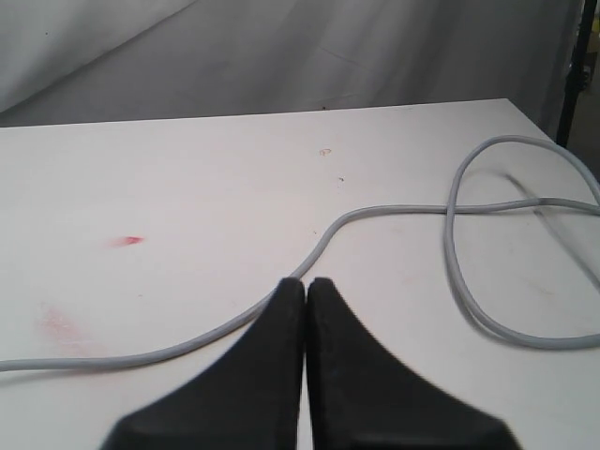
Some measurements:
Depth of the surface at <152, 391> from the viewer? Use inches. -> 12.0 inches.
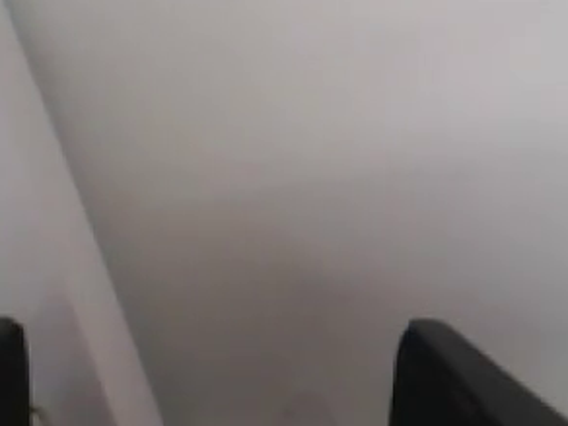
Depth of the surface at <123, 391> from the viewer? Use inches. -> 5.6 inches.
